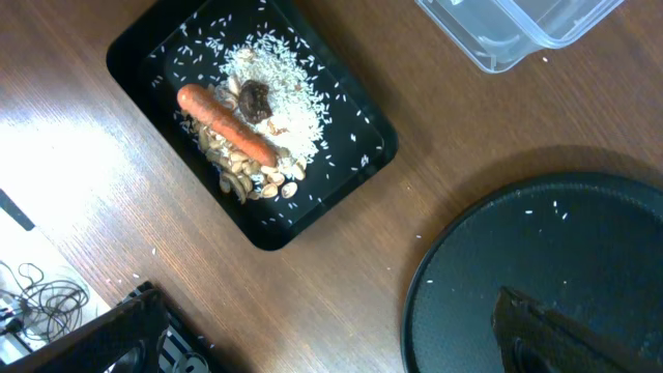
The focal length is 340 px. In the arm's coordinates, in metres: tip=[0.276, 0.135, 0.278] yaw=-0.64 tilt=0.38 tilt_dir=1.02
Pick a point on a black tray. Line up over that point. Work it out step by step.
Black tray: at (270, 219)
Spot straight below the gripper: (340, 198)
Gap right in the image ~ -0.079 m
Gap up in the image ~ -0.026 m
Image right, in the arm's axes = (cos(yaw), sin(yaw)) = (cos(-0.64), sin(-0.64)) = (0.802, -0.597)
Image up, in the arm's axes = (-sin(yaw), cos(yaw)) = (0.597, 0.802)
Move = gap right * image right + gap up * image up = -0.079 * (0.802, -0.597) + (-0.026) * (0.597, 0.802) = (-0.079, 0.026) m
Target = tip + move = (0.276, 0.135) + (-0.079, 0.026) = (0.197, 0.161) m
Distance to move = sqrt((-0.079)**2 + 0.026**2) = 0.083 m
Lined up already (within 0.02 m)? 0.083 >= 0.02, so no
